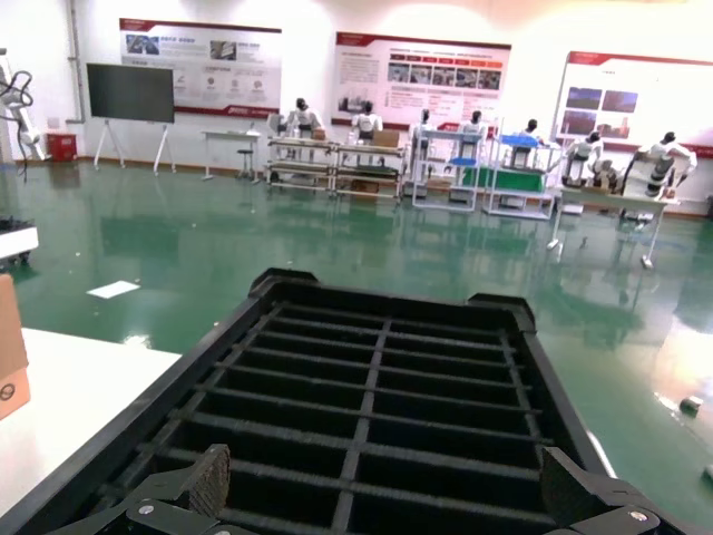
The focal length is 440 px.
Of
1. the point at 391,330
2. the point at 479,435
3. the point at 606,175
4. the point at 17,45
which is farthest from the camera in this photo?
the point at 17,45

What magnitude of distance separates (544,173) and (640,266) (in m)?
1.770

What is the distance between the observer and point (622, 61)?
5459 millimetres

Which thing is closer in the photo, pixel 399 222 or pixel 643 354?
pixel 643 354

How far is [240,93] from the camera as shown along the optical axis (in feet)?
20.626

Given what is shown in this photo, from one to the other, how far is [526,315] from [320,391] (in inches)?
10.81

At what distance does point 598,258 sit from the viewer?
427.3 centimetres

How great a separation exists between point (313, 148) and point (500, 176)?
2.453m

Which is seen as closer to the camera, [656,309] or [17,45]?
[656,309]

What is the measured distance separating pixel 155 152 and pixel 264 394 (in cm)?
716.9

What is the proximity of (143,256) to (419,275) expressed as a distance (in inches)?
82.04

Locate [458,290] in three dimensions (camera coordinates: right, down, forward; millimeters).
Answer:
(708, 142, 3111)

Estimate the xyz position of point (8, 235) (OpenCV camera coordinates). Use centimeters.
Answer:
(-223.2, -22.1, 274.7)

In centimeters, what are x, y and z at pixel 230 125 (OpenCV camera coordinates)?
(-190.2, -214.2, 642.5)

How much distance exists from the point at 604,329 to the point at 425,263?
1409 millimetres

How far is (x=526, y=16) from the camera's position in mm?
5537

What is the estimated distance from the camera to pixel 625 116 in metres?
5.596

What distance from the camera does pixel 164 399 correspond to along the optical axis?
34.0cm

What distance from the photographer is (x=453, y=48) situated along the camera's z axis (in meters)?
5.758

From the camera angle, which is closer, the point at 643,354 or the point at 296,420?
the point at 296,420

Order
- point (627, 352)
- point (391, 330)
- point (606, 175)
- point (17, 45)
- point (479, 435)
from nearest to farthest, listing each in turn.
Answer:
point (479, 435)
point (391, 330)
point (627, 352)
point (606, 175)
point (17, 45)

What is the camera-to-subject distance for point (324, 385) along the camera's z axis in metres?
0.400

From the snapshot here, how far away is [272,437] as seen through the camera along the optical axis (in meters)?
0.334
